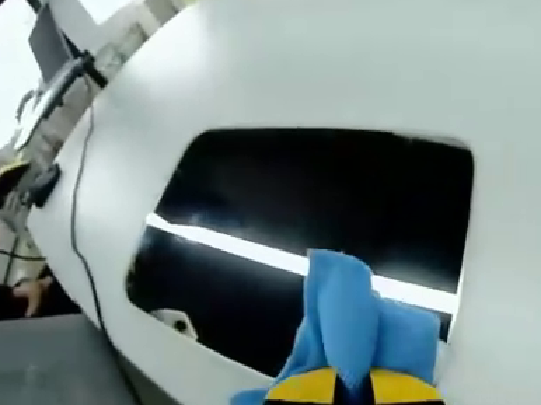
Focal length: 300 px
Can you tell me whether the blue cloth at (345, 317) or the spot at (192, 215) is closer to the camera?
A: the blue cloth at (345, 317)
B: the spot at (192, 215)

A

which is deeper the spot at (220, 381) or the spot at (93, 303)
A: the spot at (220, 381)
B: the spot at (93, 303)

B

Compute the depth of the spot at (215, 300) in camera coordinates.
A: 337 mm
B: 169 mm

B

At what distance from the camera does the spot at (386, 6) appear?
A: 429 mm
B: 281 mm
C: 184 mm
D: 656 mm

B

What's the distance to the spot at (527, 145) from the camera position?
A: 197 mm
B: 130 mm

B

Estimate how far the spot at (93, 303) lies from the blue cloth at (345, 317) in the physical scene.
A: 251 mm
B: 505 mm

A

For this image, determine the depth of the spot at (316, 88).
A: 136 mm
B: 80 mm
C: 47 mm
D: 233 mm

D

